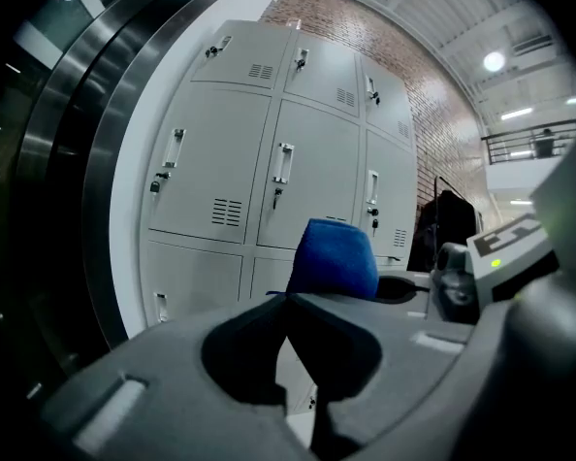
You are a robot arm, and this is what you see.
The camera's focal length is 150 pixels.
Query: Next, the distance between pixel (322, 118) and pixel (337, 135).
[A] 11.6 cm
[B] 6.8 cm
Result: B
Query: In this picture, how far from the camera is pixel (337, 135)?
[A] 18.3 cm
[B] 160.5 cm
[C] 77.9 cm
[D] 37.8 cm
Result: D
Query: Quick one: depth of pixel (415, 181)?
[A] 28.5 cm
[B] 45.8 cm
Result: B
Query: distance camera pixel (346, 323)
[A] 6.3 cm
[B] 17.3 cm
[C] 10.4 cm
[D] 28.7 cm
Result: A
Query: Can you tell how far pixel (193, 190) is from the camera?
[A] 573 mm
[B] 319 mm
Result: B
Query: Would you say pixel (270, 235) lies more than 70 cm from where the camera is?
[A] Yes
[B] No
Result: B
